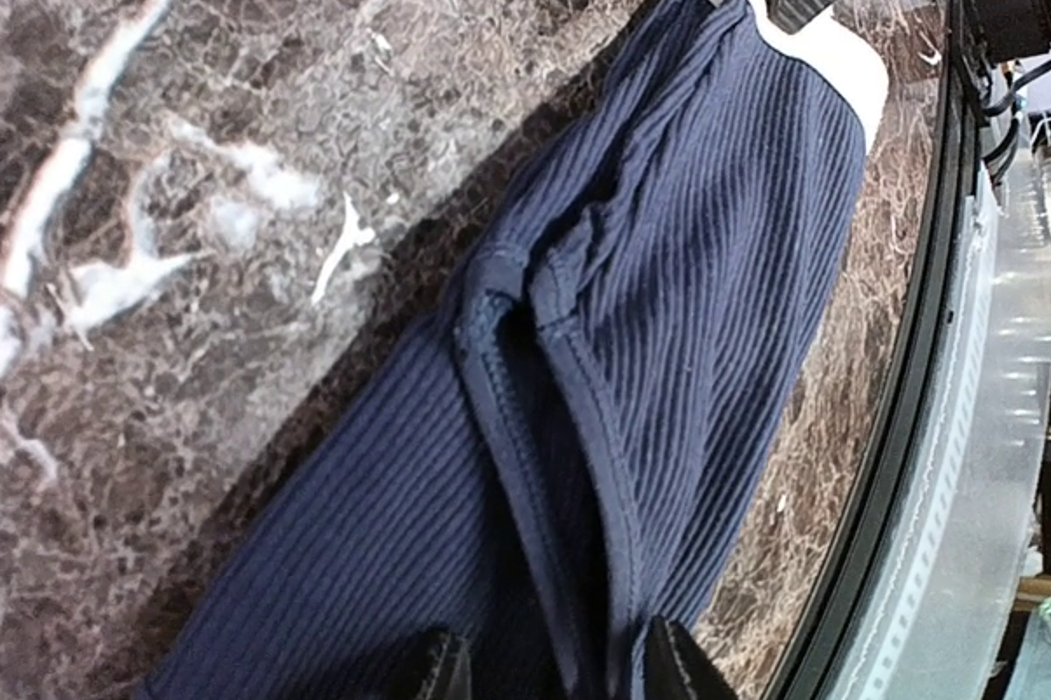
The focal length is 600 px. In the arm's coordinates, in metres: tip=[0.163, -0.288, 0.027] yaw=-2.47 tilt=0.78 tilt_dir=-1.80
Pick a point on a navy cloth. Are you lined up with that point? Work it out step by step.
Navy cloth: pixel (533, 487)
Going straight down, the gripper lands at: (558, 651)
Offset right in the image ~ -0.007 m
Offset up in the image ~ 0.031 m
Image right, in the arm's axes = (cos(yaw), sin(yaw)) = (cos(-2.47), sin(-2.47)) = (-0.783, -0.622)
Image up, in the arm's axes = (-sin(yaw), cos(yaw)) = (0.622, -0.783)
Move = offset right * image right + offset up * image up = -0.007 * (-0.783, -0.622) + 0.031 * (0.622, -0.783) = (0.025, -0.020) m
Target = tip + move = (0.163, -0.288) + (0.025, -0.020) = (0.188, -0.308) m
Distance to move = sqrt(0.025**2 + (-0.020)**2) = 0.032 m
Lined up (within 0.02 m)? 0.032 >= 0.02, so no
